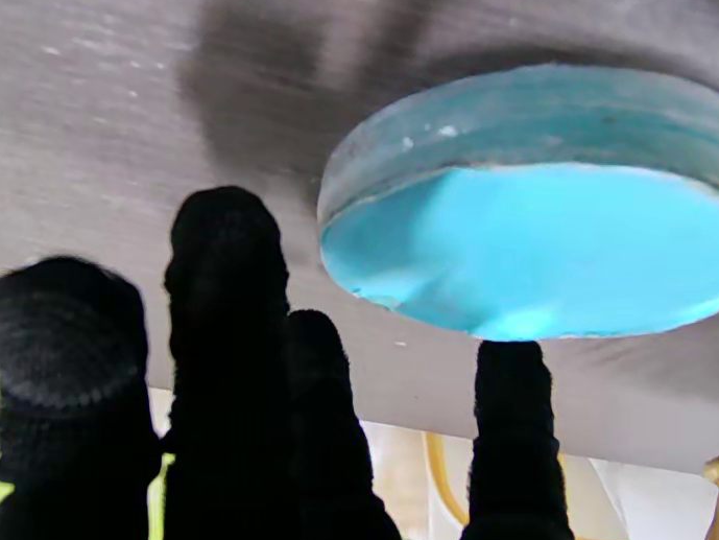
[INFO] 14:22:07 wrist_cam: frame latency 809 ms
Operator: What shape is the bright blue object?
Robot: It is round and shallow, like a disc with a raised side.
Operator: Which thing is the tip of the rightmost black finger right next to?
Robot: It is right next to the lower edge of the blue round object.
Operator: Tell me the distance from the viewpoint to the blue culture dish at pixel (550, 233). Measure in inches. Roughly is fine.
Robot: approximately 4 in
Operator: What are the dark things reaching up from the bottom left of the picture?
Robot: Black gripper fingers.
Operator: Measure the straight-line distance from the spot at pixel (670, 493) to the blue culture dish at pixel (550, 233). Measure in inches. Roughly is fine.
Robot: approximately 19 in
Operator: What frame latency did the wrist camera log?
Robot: 809 ms
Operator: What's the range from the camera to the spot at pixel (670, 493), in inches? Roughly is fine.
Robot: approximately 20 in
